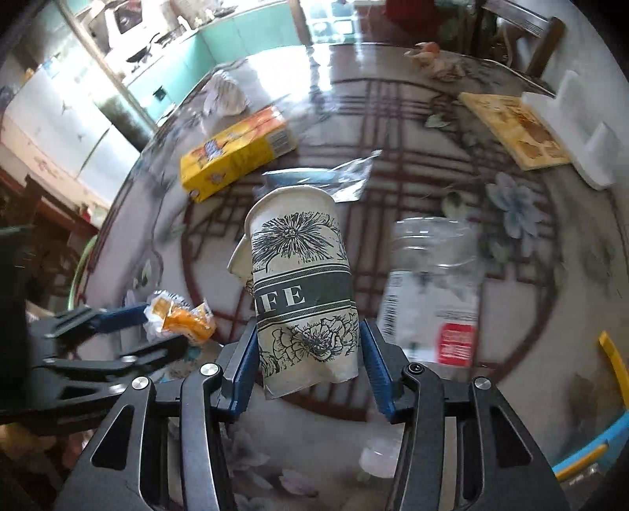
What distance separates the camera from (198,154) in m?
0.242

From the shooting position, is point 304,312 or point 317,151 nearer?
point 304,312

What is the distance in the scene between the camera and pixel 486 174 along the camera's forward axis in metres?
0.195

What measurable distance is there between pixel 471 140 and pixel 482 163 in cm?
3.9

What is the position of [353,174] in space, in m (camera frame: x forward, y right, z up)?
(0.188, 0.036, 0.068)

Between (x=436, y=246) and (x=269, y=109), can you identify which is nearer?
(x=436, y=246)

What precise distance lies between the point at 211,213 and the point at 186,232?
0.038 meters

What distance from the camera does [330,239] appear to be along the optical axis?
0.116m

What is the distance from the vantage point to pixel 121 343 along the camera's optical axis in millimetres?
218

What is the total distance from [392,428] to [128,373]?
0.583 ft

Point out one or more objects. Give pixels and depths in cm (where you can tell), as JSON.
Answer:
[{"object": "orange wrapper", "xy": [185, 315], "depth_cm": 15.5}, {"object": "yellow book", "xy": [515, 129]}, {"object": "crumpled paper cup", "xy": [301, 291], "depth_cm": 10.3}, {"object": "clear plastic bottle", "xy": [433, 291]}]

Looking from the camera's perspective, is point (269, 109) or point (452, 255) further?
point (269, 109)

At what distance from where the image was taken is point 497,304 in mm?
151

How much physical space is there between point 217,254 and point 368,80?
1.106 feet

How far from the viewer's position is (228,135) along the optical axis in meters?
0.243

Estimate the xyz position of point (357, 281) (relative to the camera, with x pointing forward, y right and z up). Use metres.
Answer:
(0.188, 0.037, -0.019)

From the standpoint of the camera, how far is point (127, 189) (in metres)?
0.334

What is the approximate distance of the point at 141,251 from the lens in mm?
260
